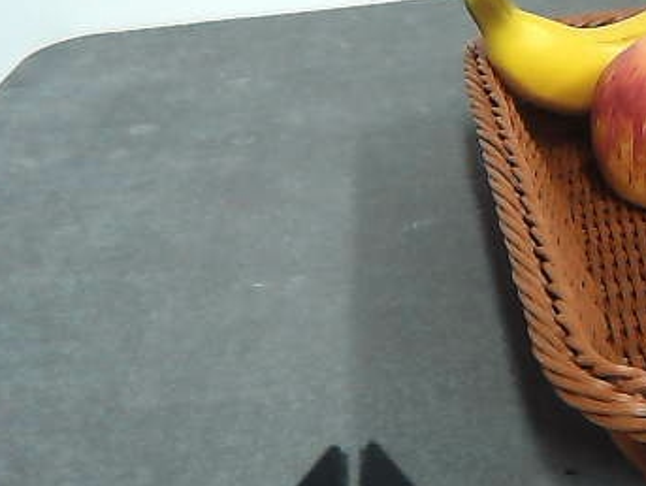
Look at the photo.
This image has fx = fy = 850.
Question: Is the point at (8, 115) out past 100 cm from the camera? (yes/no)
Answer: no

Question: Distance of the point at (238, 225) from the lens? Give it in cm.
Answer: 42 cm

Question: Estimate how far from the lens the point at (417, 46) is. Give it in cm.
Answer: 61 cm

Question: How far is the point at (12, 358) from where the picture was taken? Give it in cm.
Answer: 35 cm

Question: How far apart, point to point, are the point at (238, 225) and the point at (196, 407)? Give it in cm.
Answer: 13 cm

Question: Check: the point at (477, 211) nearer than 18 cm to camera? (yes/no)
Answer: no

